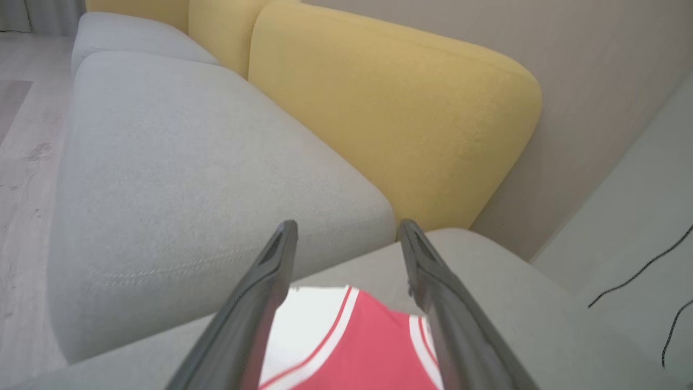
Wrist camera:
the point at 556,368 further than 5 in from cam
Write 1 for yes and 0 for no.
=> 1
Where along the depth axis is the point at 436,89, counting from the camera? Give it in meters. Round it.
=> 0.53 m.
